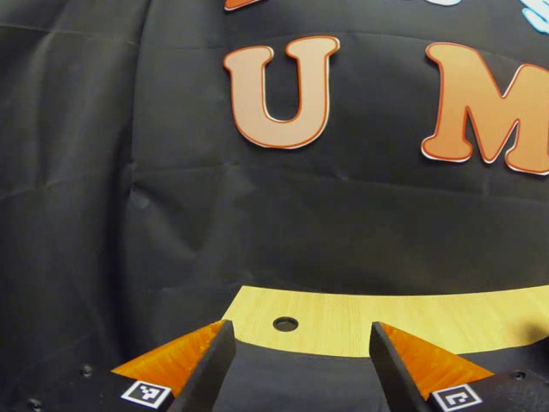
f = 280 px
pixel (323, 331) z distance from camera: 20.5 inches.
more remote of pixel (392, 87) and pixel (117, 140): Pixel (117, 140).
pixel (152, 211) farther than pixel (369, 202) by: 5.4 inches.
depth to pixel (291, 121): 24.8 inches.
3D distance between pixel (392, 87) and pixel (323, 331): 24.4 inches.
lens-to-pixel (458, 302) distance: 22.1 inches.
